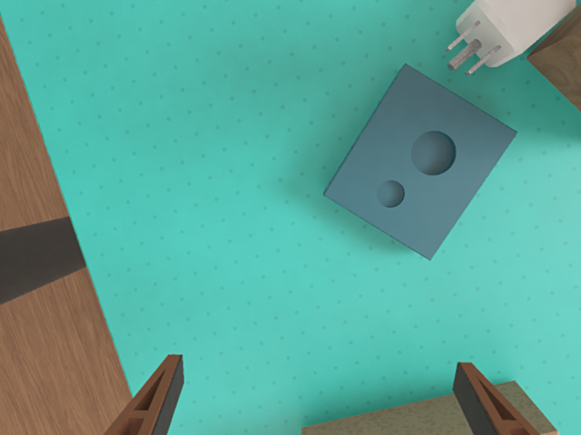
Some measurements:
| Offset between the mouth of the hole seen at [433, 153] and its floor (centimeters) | 0.6 |
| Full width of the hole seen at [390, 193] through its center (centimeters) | 1.2 |
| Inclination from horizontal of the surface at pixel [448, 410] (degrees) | 90 |
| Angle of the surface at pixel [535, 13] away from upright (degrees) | 90 |
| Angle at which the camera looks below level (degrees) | 81 |
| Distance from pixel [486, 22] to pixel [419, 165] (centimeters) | 6.1 |
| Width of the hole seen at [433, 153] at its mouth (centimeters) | 1.9 |
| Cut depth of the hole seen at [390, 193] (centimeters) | 0.3 |
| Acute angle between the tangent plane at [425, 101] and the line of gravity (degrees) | 90 |
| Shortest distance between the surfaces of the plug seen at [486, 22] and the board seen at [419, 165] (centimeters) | 0.8 |
